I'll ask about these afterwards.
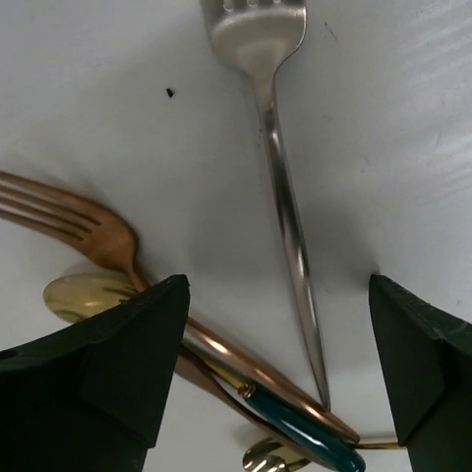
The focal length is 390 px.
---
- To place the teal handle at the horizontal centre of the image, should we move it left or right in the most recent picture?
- Left.
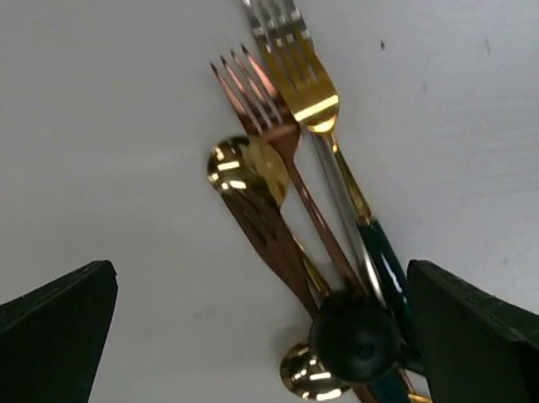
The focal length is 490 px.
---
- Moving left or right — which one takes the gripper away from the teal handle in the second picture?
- Left.
